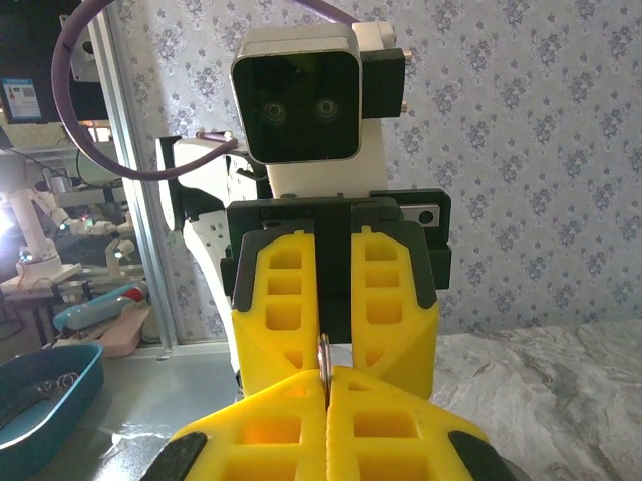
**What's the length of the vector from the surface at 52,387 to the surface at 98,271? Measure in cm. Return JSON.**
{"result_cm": 62.7}

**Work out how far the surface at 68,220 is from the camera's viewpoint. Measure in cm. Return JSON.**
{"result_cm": 116.9}

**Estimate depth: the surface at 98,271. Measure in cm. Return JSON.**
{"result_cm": 121.2}

